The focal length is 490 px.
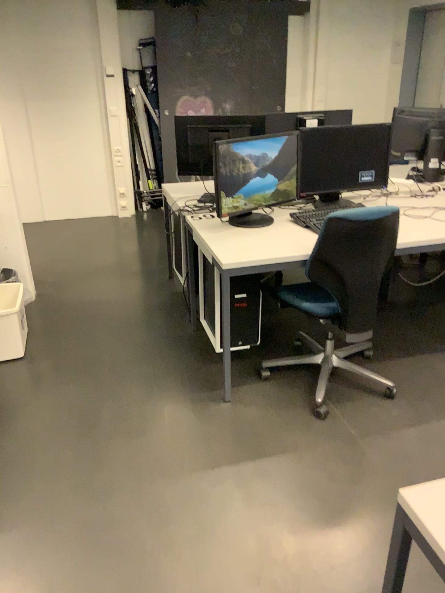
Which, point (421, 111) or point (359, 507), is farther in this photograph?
point (421, 111)

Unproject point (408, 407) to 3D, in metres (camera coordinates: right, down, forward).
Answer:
(0.89, 0.56, 2.35)

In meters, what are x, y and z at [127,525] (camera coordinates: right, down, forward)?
(-0.34, 0.84, 1.76)

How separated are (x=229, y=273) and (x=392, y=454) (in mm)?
1018

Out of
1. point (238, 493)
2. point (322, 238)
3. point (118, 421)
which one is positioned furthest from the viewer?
point (118, 421)

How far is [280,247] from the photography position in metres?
2.26

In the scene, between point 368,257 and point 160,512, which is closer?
point 160,512

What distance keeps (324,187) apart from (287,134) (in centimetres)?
36

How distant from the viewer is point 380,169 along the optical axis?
9.29ft

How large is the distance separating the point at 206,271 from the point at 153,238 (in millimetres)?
2141

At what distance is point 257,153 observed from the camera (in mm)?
2537

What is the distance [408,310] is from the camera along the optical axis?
3.29 m

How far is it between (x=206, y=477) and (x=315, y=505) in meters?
0.43

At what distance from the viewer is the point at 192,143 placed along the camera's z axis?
9.98 ft

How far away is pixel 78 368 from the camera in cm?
269

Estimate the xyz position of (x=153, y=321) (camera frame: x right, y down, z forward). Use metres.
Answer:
(-0.44, 0.21, 3.17)

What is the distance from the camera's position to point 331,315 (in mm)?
2301

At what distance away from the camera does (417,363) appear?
271 centimetres

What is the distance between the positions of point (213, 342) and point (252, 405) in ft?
1.56

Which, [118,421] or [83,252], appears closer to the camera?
[118,421]

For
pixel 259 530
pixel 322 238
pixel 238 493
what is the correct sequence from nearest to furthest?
pixel 259 530
pixel 238 493
pixel 322 238

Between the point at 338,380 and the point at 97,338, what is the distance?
1433 millimetres

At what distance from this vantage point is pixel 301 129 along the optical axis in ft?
8.92
